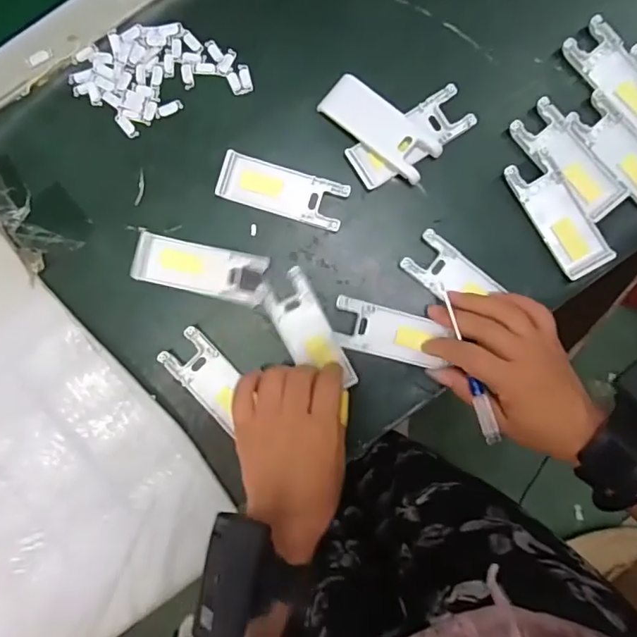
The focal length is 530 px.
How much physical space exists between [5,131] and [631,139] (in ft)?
1.695

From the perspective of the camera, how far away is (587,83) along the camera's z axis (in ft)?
1.417

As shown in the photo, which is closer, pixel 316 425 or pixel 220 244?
pixel 316 425

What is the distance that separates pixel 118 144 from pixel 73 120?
1.67 inches

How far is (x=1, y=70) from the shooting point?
1.398 ft

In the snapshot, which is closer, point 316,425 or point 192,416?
point 316,425

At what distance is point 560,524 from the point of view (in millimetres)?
1191

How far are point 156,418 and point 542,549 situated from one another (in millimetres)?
365

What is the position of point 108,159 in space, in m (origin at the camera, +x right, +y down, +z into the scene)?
(-0.175, -0.134, 0.435)

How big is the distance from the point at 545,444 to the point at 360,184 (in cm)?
24.4

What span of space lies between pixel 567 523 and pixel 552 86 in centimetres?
103.6

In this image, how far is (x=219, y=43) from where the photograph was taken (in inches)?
16.92

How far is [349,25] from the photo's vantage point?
0.435 meters

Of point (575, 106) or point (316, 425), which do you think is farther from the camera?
point (575, 106)

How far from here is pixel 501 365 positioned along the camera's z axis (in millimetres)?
397

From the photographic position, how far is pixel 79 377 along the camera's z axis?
0.427m

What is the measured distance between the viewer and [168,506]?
443 mm

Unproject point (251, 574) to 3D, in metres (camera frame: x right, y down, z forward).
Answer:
(-0.039, 0.148, 0.323)

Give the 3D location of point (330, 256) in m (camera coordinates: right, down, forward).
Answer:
(0.010, -0.052, 0.441)

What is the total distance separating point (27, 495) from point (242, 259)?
0.255m

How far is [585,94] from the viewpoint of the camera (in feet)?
1.419
